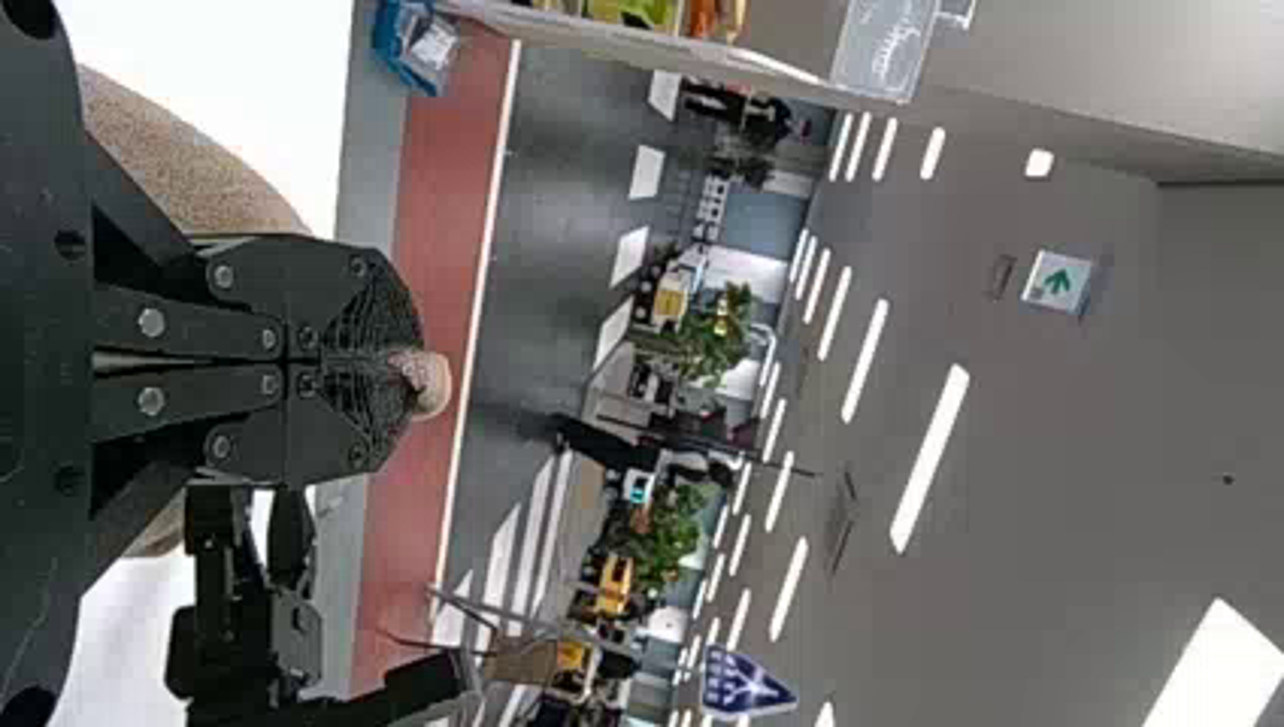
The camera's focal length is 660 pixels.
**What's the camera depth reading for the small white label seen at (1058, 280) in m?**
2.80 metres

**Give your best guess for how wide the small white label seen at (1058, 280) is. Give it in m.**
0.25 metres

